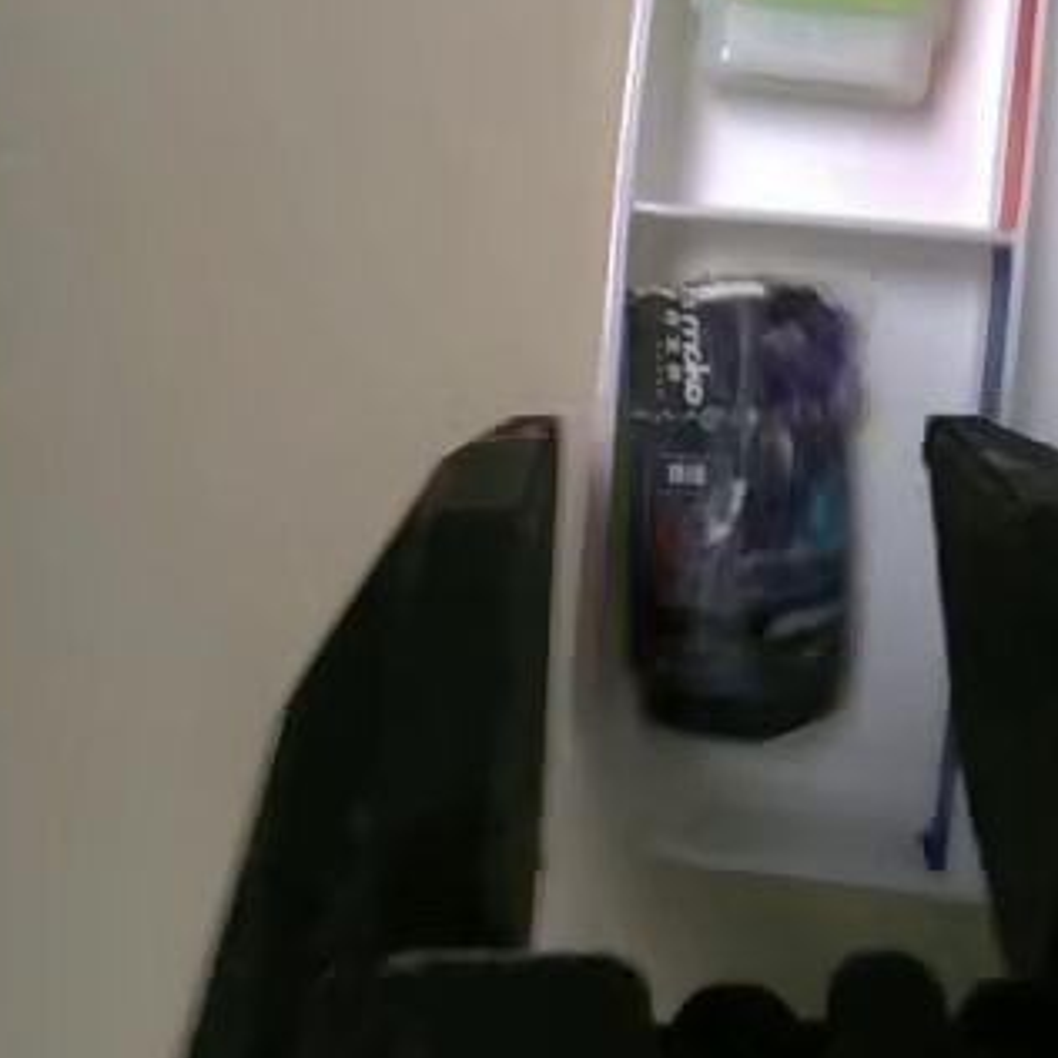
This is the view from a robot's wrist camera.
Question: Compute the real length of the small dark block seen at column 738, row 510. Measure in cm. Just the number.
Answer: 4.4

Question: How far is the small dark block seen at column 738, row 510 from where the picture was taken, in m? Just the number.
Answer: 0.125

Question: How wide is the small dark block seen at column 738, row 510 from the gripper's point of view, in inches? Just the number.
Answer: 0.9

